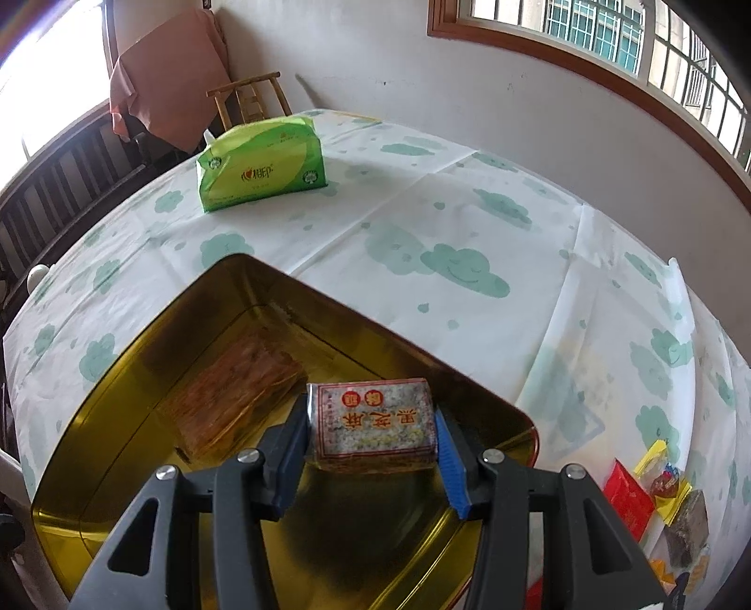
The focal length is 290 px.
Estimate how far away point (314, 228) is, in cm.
23.1
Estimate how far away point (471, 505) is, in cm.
6.2
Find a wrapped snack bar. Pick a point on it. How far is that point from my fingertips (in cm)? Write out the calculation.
Where the fingertips would meet: at (372, 403), depth ≈ 12.9 cm
Wrapped snack bar: at (376, 420), depth ≈ 10.2 cm
Ahead = object depth - fingertip depth = 10.2 - 12.9 = -2.7 cm
Right of the fingertips ≈ 0.1 cm
Down from the fingertips ≈ -0.1 cm
Distance = sqrt(ahead^2 + right^2 + down^2) = sqrt((-2.7)^2 + 0.1^2 + (-0.1)^2) = 2.7 cm
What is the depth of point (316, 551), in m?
0.104
